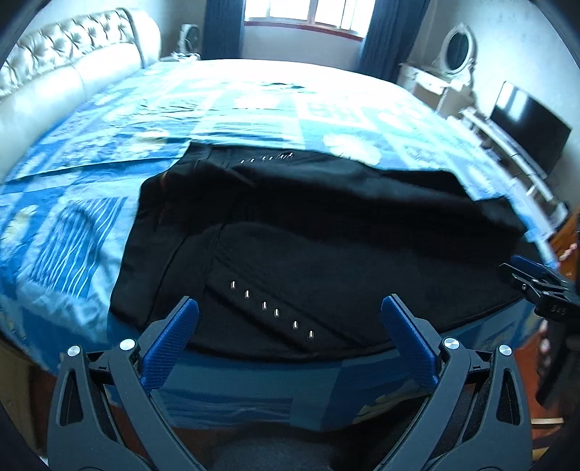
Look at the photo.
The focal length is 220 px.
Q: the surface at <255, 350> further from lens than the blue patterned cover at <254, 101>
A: no
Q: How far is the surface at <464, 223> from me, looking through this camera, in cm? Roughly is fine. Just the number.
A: 27
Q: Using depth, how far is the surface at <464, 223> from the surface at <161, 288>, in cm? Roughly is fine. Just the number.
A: 40
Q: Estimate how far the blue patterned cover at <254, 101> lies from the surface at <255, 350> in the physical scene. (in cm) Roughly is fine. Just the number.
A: 59
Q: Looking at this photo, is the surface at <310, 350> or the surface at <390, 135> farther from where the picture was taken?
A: surface at <390, 135>
